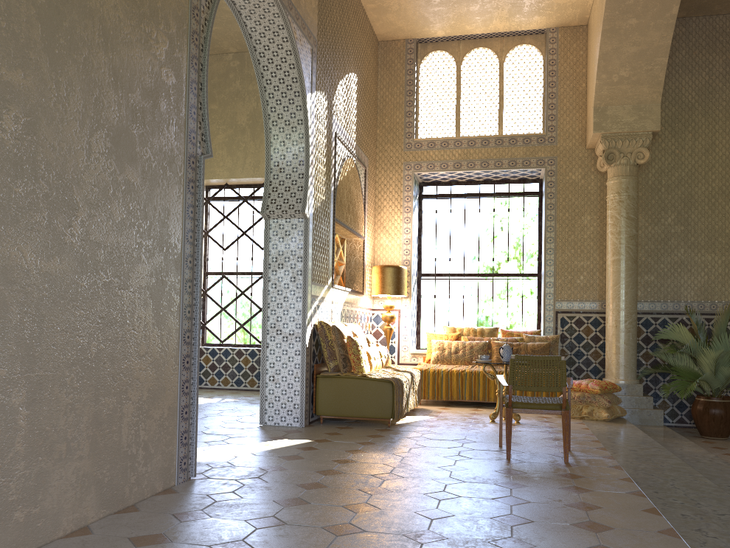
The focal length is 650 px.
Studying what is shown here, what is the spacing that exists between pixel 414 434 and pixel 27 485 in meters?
5.90

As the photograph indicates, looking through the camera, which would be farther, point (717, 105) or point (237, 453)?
point (717, 105)

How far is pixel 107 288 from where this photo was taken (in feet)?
16.1

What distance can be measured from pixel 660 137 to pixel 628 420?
19.1ft

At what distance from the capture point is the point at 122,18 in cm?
517

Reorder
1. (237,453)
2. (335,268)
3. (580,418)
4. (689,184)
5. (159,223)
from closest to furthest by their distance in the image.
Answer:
1. (159,223)
2. (237,453)
3. (580,418)
4. (335,268)
5. (689,184)

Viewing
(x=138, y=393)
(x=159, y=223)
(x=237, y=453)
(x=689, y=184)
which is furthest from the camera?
(x=689, y=184)

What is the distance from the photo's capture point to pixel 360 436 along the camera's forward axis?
8.86 metres

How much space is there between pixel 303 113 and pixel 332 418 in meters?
4.81

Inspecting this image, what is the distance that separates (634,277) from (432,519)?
9173 mm

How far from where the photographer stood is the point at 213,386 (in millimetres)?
15193

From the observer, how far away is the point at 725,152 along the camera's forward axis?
13285 millimetres

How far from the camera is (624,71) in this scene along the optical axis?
1236cm

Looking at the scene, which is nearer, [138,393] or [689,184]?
[138,393]

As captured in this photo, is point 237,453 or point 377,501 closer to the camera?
point 377,501

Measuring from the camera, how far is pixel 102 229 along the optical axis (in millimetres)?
4865

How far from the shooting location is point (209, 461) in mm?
6972

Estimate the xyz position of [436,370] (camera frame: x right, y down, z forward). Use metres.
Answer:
(1.42, 1.91, 12.84)

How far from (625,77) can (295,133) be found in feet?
21.7

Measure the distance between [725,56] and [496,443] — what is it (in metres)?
9.94

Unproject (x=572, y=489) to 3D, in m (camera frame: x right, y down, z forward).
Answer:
(1.95, 2.02, 6.03)

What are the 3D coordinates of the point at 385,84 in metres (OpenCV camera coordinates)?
(0.45, -4.25, 14.95)

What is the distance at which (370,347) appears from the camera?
11.4 meters
